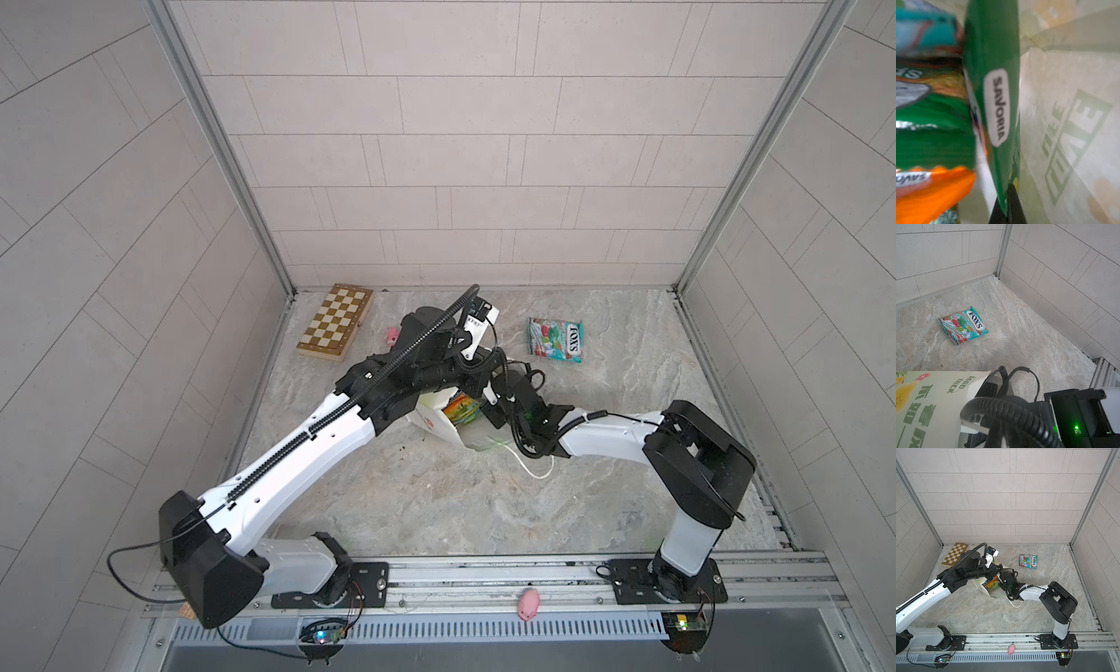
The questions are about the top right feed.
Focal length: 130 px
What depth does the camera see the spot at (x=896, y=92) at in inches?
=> 2.4
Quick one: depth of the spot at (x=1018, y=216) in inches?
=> 2.4
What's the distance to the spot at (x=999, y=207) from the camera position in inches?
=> 2.7
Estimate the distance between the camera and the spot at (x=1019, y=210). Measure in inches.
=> 2.6
